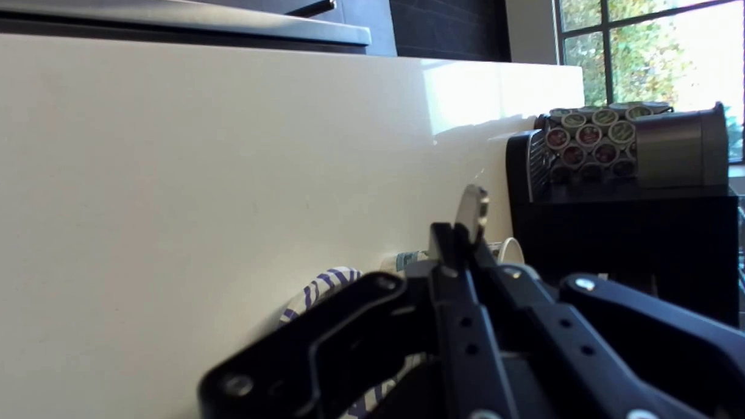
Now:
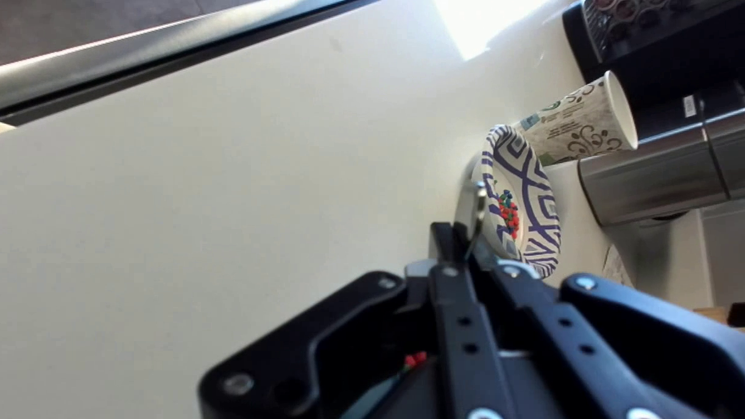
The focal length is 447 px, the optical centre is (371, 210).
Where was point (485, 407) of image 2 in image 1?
on the gripper
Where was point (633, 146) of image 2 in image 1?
hidden
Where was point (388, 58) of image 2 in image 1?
[189, 126]
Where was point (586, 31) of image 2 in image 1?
[526, 166]
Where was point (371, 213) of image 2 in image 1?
out of view
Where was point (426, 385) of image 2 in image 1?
on the gripper
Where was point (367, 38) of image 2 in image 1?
[156, 86]
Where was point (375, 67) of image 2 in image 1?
[149, 134]
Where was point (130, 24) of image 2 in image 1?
out of view
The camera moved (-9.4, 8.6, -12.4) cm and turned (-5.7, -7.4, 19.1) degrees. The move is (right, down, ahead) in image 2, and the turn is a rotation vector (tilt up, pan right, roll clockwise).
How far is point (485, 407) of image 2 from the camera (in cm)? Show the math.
In image 1: it moves with the camera, so can't triangulate
Depth by eye ~ 7.1 cm
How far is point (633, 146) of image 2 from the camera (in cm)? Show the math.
In image 1: hidden, so can't triangulate
Depth by eye ~ 46.4 cm
